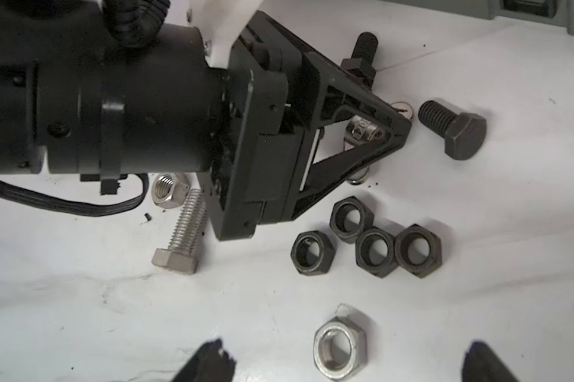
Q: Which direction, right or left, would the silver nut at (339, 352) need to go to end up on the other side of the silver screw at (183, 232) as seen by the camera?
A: Left
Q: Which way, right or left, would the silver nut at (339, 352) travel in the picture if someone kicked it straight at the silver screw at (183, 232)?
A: Left
